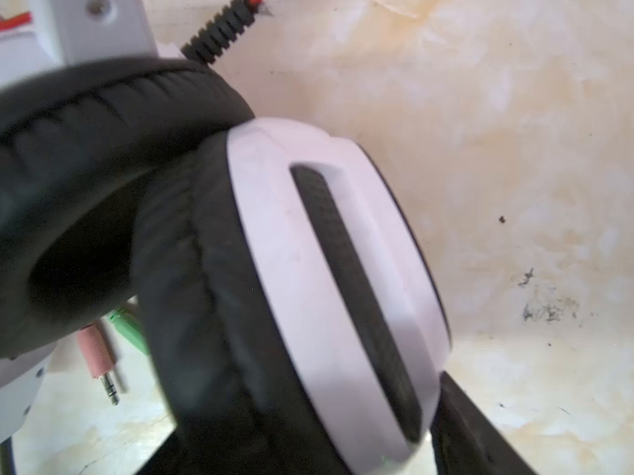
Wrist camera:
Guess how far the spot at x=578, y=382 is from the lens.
That's 14.3 centimeters.
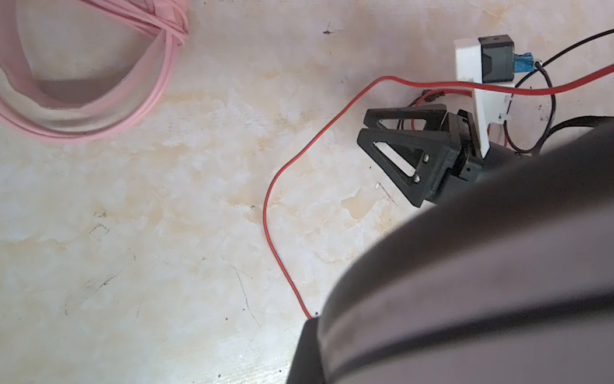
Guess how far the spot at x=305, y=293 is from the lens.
That's 44.0 centimeters.
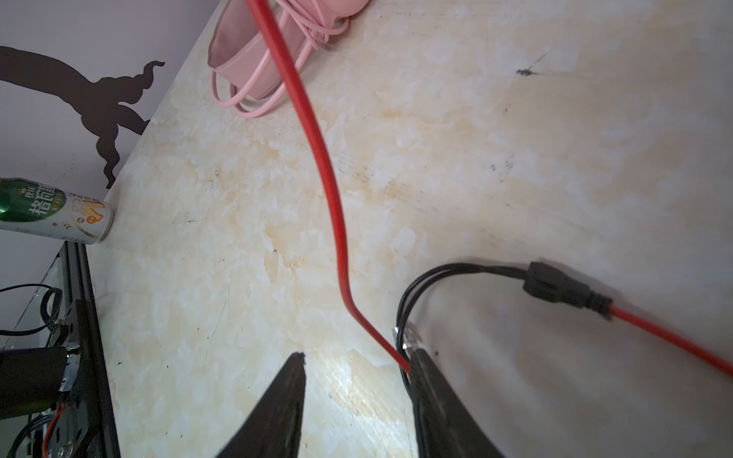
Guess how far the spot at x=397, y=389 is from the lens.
That's 13.7 centimeters.
